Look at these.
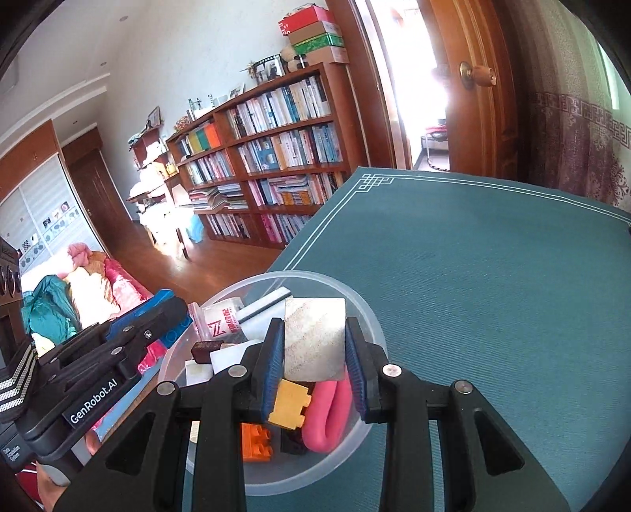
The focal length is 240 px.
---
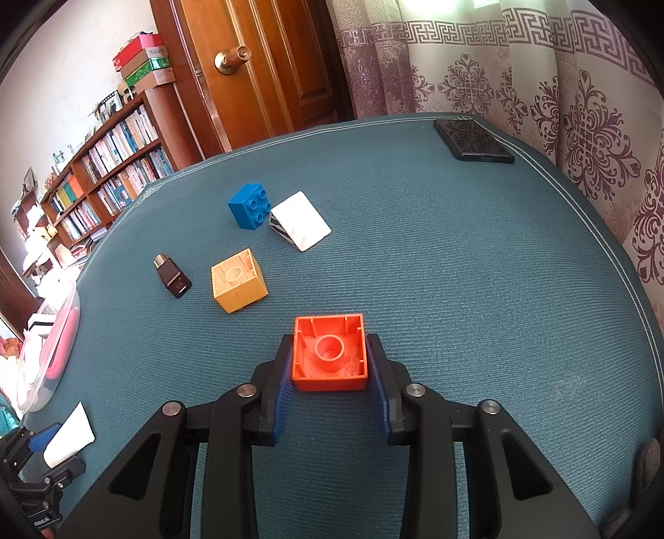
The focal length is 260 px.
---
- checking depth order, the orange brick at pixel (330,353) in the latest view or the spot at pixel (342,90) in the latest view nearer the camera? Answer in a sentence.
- Of the orange brick at pixel (330,353) in the latest view and the spot at pixel (342,90) in the latest view, the lower depth value goes to the orange brick at pixel (330,353) in the latest view.
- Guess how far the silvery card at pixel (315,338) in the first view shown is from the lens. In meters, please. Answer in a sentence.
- The camera sees the silvery card at pixel (315,338) in the first view shown at a depth of 0.11 metres.
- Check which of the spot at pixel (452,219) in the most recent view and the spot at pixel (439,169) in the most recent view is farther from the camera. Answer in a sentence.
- Seen from the camera, of the spot at pixel (452,219) in the most recent view and the spot at pixel (439,169) in the most recent view the further one is the spot at pixel (439,169) in the most recent view.
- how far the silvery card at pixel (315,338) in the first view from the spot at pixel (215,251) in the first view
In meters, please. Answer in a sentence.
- The 3D distance between the silvery card at pixel (315,338) in the first view and the spot at pixel (215,251) in the first view comes to 2.08 metres.
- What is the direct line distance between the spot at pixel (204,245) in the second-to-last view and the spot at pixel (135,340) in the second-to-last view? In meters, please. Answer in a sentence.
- Going straight from the spot at pixel (204,245) in the second-to-last view to the spot at pixel (135,340) in the second-to-last view covers 2.30 metres.
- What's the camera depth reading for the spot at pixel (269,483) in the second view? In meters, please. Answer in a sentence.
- In camera coordinates, the spot at pixel (269,483) in the second view has a depth of 0.09 metres.
